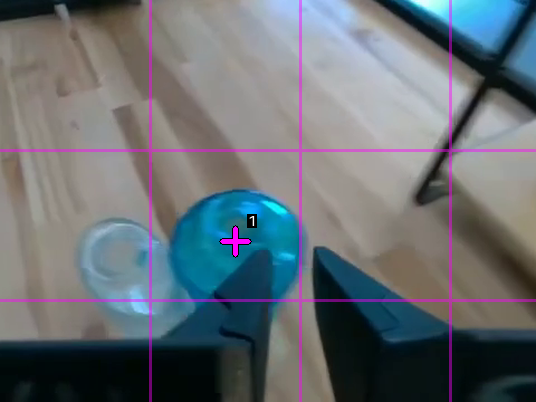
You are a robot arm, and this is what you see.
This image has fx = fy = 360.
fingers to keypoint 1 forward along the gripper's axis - 6.2 centimetres
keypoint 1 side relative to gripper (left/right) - left
